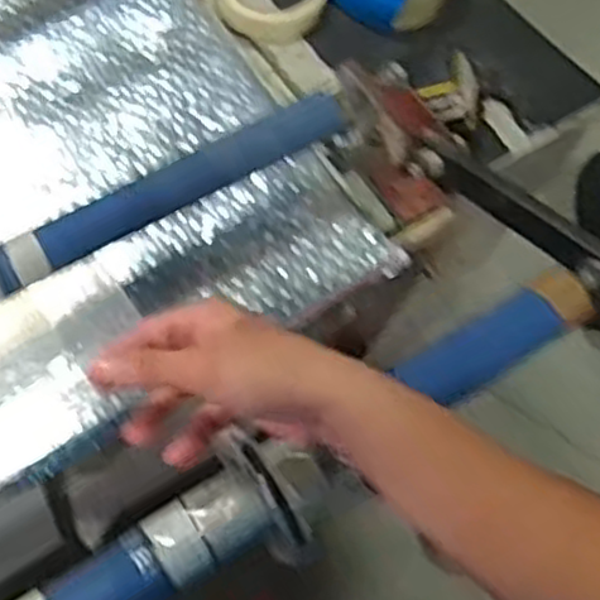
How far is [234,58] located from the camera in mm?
716

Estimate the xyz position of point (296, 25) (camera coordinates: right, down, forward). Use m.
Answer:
(-0.003, -0.232, 0.722)

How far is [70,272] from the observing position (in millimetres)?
625

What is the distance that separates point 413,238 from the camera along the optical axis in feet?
2.310

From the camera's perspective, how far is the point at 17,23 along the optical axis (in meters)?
0.699

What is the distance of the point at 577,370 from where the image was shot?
4.630 feet

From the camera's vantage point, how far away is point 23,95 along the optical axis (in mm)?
676

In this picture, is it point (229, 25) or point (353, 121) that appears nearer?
point (353, 121)

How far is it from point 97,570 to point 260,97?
15.29 inches

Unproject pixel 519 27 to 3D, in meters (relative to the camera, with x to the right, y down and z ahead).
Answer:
(0.189, -0.241, 0.782)

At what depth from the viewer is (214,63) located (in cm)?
70.5

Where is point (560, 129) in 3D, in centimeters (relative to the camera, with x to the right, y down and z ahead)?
(21.1, -14.5, 75.9)

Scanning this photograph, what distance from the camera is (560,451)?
1.489 metres

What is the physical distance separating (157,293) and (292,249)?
0.345 ft

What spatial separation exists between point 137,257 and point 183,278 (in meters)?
0.038

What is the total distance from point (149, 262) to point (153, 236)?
19mm

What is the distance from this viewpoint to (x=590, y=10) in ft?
6.224

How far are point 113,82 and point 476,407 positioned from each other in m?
0.976

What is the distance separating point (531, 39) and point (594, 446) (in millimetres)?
840
